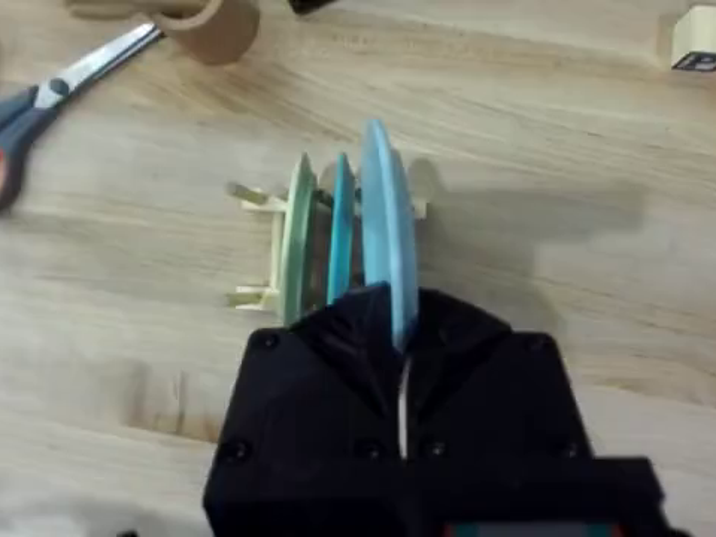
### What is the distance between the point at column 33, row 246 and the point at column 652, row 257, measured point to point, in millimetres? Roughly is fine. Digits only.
440

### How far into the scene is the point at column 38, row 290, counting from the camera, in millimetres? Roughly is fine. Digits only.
414

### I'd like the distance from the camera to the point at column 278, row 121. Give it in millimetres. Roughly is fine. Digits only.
393

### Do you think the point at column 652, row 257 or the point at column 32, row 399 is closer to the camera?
point at column 652, row 257

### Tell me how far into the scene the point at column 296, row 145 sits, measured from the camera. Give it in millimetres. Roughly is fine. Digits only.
391

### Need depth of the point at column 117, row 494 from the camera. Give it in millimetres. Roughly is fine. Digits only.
403

